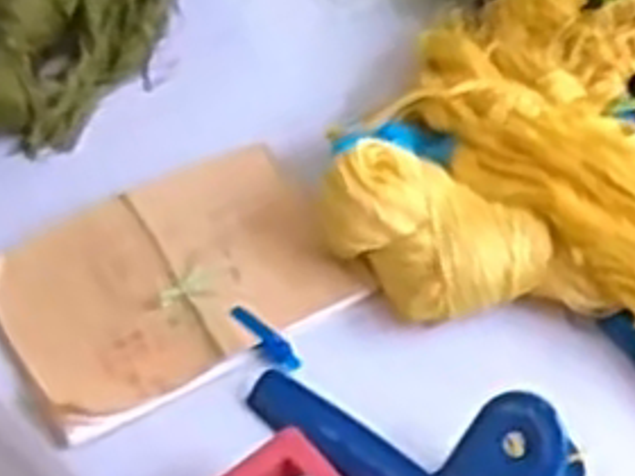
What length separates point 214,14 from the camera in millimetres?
1019

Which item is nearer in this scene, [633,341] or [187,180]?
[633,341]

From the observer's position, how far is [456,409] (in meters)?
0.785

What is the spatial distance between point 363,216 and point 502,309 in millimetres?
99

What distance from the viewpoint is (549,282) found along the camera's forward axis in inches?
32.17

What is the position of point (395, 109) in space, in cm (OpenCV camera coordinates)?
(5.0, -8.2, 88.6)

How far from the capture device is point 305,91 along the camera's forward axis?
989 millimetres

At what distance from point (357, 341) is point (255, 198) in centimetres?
13.0

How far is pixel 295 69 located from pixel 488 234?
0.823ft

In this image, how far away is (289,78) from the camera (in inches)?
39.07

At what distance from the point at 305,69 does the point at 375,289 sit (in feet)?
0.723

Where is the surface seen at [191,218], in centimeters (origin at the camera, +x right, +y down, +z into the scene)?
(-8.0, -1.2, 88.3)

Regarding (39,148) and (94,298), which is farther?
(39,148)

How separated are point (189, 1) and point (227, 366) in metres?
0.327

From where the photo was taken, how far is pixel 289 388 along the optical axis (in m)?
0.802

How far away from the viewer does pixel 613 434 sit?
768 mm

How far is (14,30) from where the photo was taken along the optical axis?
38.07 inches

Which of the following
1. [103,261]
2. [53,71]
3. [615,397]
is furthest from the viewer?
[53,71]

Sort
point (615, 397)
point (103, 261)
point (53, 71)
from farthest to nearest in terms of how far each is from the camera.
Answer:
point (53, 71)
point (103, 261)
point (615, 397)

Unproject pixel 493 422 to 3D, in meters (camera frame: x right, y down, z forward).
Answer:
(0.093, 0.098, 0.733)

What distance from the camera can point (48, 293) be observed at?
867mm

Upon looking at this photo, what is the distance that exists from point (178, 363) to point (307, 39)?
294mm
